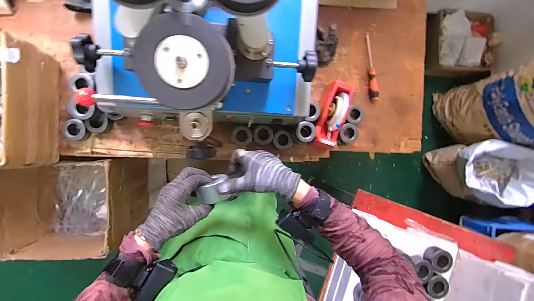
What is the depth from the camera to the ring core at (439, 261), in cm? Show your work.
Opposite edges: (427, 247), (449, 269)
Physical size parallel to the image plane: about 8.5 cm
Size in pixels = sqrt((449 - 427)^2 + (269 - 247)^2) = 31 px
Focal length: about 250 px
Depth = focal length * physical size / size in pixels = 250 * 8.5 / 31 = 68.5 cm
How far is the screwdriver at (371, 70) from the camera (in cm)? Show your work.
Opposite edges: (368, 33), (371, 102)
Physical size parallel to the image plane: about 22.3 cm
Size in pixels = sqrt((371 - 368)^2 + (102 - 33)^2) = 69 px
Depth = focal length * physical size / size in pixels = 250 * 22.3 / 69 = 80.8 cm
